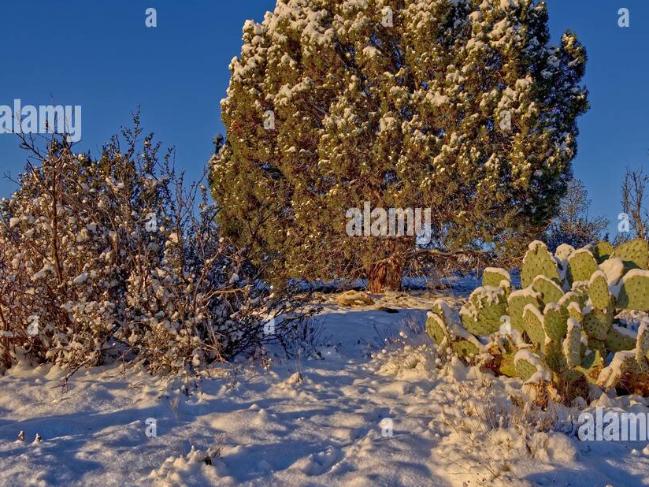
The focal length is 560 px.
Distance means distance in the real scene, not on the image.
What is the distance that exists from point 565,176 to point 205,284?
31.3 ft

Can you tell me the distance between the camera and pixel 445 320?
5.86 m

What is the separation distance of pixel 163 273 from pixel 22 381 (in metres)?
1.53

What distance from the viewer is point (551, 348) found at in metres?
4.69

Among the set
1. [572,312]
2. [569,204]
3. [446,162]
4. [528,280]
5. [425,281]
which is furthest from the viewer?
[569,204]

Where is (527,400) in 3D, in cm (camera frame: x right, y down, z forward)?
(152, 118, 405)

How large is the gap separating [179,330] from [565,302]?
364 cm

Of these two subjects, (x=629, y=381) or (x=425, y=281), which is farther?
(x=425, y=281)

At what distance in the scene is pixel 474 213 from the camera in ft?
38.0

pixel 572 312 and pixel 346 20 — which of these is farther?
pixel 346 20

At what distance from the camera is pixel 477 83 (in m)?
12.0

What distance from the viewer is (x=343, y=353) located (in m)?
6.74

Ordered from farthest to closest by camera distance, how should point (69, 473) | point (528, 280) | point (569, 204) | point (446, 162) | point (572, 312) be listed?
point (569, 204) → point (446, 162) → point (528, 280) → point (572, 312) → point (69, 473)

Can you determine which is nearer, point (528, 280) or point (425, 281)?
point (528, 280)

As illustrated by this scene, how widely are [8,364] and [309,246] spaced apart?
7.87 meters

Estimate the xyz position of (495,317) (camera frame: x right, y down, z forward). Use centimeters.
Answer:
(170, 74, 545)

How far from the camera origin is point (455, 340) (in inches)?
228

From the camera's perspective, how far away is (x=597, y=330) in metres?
4.65

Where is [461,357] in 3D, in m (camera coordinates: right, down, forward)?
(1.44, 1.19, 5.77)

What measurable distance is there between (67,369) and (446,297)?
7222 mm

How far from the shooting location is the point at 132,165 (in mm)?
6892

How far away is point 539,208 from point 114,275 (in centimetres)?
930

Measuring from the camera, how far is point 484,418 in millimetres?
3922
